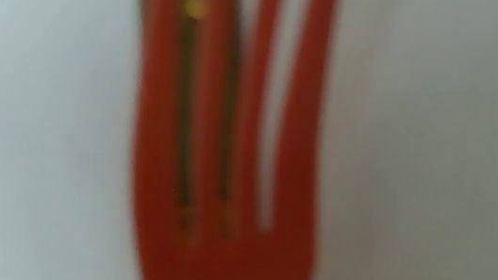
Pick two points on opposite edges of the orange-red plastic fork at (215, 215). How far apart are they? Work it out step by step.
Real size ≈ 2.3 cm
Edge pixels: (134, 209), (315, 224)
Size in the image = √((315 − 134)² + (224 − 209)²) = 182 px
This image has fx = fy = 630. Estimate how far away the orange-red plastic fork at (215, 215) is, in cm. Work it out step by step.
Distance from the camera = focal length × real size ÷ size in the image = 630 × 2.3 ÷ 182 = 8.0 cm
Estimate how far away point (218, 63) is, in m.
0.08
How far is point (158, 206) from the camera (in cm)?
8.0
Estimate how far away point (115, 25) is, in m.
0.09
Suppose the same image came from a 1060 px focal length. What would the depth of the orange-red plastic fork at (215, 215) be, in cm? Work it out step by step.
Distance from the camera = focal length × real size ÷ size in the image = 1060 × 2.3 ÷ 182 = 13.4 cm
